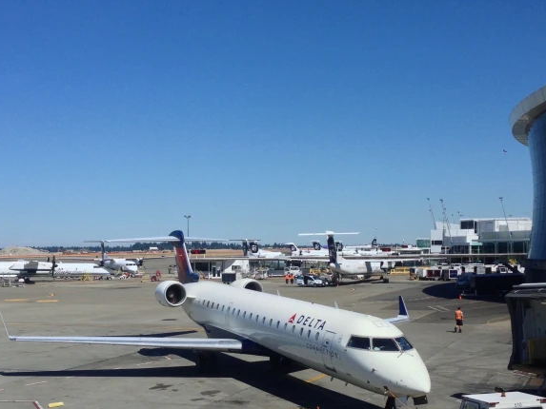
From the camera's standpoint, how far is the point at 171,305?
2865cm

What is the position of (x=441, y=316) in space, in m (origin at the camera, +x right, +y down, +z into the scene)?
(11.86, 7.87, 42.79)

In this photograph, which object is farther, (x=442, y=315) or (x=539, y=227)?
(x=539, y=227)

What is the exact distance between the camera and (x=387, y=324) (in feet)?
58.2

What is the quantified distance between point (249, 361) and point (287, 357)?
5.27 metres

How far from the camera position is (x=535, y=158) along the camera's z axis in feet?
185

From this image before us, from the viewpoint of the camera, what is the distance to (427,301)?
54.2 metres

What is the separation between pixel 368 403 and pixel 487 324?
22.1 meters

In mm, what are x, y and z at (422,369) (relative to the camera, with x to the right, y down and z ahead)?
(3985, 4405, 16238)

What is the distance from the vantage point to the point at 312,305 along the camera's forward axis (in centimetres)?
2147

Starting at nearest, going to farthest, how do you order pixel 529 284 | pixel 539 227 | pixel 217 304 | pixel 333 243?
pixel 529 284, pixel 217 304, pixel 539 227, pixel 333 243

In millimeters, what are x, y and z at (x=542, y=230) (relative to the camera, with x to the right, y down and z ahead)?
(23464, 2278, 52845)

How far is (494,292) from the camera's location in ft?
190

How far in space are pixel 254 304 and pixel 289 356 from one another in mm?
3468

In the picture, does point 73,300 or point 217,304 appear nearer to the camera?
point 217,304

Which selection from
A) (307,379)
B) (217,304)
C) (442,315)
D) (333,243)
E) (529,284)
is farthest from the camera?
(333,243)

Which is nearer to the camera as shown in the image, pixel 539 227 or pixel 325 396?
pixel 325 396

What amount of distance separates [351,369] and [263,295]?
336 inches

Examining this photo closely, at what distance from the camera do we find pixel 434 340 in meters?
31.9

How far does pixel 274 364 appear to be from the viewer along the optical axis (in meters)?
23.3

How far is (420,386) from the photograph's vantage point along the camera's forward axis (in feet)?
51.2

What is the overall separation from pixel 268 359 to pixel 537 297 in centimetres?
1291

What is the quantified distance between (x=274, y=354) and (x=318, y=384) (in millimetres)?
2092
